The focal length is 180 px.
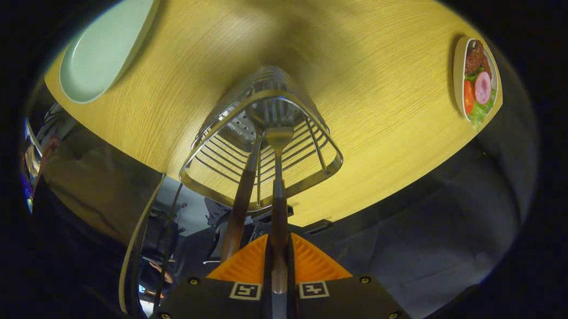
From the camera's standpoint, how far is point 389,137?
24.6cm

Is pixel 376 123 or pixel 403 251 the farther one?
pixel 403 251

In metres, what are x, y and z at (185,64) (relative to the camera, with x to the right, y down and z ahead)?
(-0.104, -0.118, 0.141)

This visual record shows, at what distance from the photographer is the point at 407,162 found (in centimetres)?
30.3

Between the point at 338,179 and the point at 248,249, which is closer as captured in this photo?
the point at 248,249

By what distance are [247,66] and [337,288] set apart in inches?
8.33

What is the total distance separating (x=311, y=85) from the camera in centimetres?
17.8

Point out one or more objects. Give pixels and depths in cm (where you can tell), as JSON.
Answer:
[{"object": "empty pale green plate", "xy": [104, 47]}, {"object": "wire holder", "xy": [260, 139]}, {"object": "spoon", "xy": [241, 202]}, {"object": "yellow wooden table", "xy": [364, 73], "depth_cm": 16.3}]

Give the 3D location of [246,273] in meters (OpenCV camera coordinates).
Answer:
(-0.021, 0.072, 0.077)

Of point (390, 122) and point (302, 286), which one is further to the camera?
point (390, 122)

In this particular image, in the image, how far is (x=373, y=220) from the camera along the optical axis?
0.59m

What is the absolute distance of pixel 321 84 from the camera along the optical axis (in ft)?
0.58

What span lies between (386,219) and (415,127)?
1.650 ft

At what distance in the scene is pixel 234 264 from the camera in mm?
84

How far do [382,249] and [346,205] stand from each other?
338 millimetres

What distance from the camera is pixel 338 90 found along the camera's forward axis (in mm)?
184

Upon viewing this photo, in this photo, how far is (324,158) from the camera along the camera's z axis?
0.909 ft

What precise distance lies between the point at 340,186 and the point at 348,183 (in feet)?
0.06
